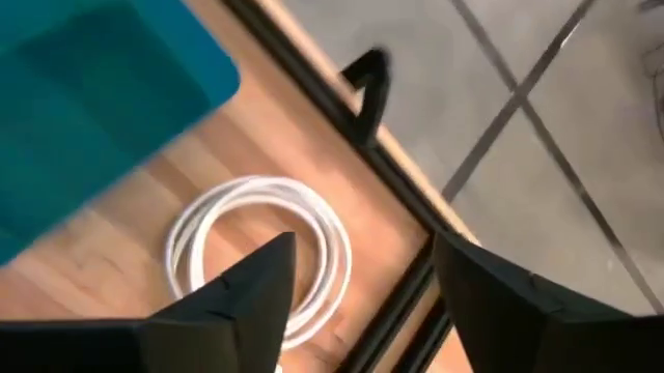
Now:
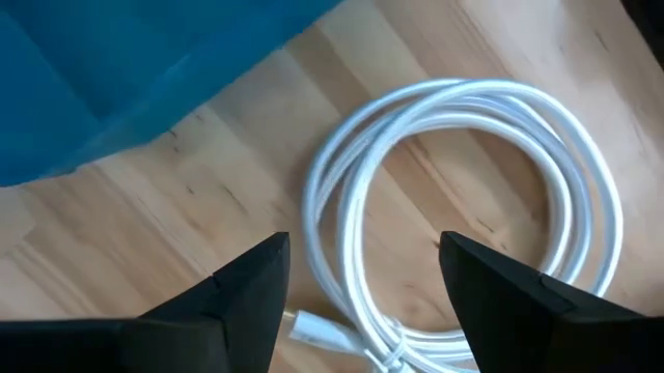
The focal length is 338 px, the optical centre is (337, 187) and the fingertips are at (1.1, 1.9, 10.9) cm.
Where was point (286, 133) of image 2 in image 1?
[148, 217]
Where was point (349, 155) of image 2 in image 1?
[192, 226]
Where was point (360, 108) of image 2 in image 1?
[195, 198]
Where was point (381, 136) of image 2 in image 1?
[209, 213]
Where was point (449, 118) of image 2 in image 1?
[254, 198]
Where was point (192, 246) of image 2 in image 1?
[82, 304]
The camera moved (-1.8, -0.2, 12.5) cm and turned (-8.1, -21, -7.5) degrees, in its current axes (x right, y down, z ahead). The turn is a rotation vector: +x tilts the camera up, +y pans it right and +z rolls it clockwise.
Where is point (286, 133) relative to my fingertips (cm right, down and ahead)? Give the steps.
Match in image 1: (148, 217)
Lens distortion: small
Without the rotation = (148, 217) rotated by (8.1, 21, 7.5) degrees = (289, 154)
Shift in y = 154 - 133 = 21 px
Pixels from centre = 154 - 187 = -33 px
Depth = (focal length * move down - pixels from centre * move ahead) / shift = (338 * (-0.2) - (-33) * 12.5) / 21 = (-67.6 - (-412.5)) / 21 = 344.9 / 21 = 16.4 cm
Right of the camera = (x - centre x) * depth / focal length = (286 - 337) * 16.4 / 338 = -2.5 cm
Down from the camera = (y - centre y) * depth / focal length = (133 - 187) * 16.4 / 338 = -2.6 cm
Offset = (right, down, depth) - fingertips = (-2.5, -2.6, 16.4) - (1.1, 1.9, 10.9) = (-3.6, -4.5, 5.5) cm
Between the fingers? no
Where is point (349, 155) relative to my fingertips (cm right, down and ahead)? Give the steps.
Match in image 1: (192, 226)
Lens distortion: small, but there's too little parallax to triangulate reliably
Estimated depth ≈ 15.1 cm
Right of the camera = (x - centre x) * depth / focal length = (349 - 337) * 15.1 / 338 = 0.5 cm
Down from the camera = (y - centre y) * depth / focal length = (155 - 187) * 15.1 / 338 = -1.4 cm
Offset = (right, down, depth) - fingertips = (0.5, -1.4, 15.1) - (1.1, 1.9, 10.9) = (-0.6, -3.3, 4.2) cm
Between the fingers? no
